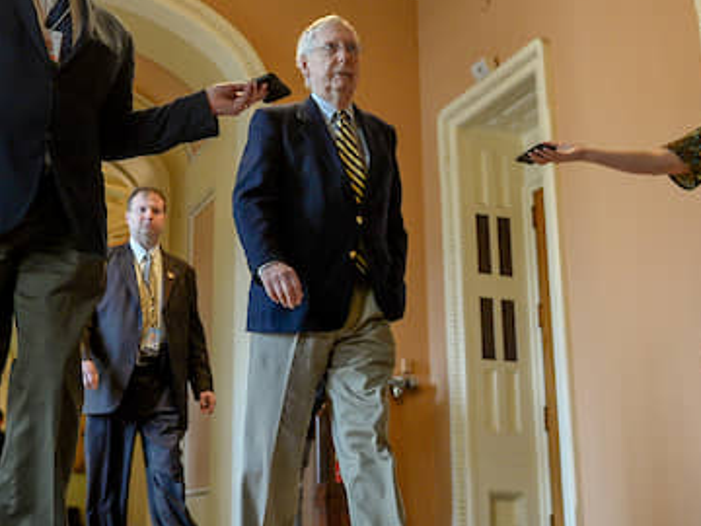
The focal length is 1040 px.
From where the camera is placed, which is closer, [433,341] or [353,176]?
[353,176]

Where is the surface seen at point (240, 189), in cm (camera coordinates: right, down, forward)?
(-26, -17, 240)

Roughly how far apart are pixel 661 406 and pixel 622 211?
914 mm

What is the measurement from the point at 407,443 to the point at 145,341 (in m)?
2.70

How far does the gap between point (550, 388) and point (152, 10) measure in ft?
10.9

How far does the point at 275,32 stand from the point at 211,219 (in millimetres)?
1579

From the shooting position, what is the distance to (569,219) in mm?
5298

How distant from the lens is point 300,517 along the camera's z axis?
5.75 metres

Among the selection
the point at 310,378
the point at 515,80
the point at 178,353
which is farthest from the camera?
the point at 515,80

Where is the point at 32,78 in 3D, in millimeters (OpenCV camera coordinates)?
(-564, -326, 1798)

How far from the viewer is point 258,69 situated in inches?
251

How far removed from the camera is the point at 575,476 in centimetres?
510

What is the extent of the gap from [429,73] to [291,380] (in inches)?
189

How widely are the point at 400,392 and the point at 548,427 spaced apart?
2.88ft

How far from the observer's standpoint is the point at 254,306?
2382 mm

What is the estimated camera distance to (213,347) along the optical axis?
7.00 m

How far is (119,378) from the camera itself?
3.75 m

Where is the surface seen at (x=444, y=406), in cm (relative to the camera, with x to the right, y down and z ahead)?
(54, 83, 612)

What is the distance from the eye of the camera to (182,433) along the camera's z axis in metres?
3.85

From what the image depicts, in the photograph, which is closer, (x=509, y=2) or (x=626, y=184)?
(x=626, y=184)

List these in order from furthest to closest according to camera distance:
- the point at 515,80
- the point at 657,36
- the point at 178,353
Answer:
1. the point at 515,80
2. the point at 657,36
3. the point at 178,353

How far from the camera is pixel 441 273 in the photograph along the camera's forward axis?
6.31 metres

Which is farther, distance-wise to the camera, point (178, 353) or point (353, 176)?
point (178, 353)
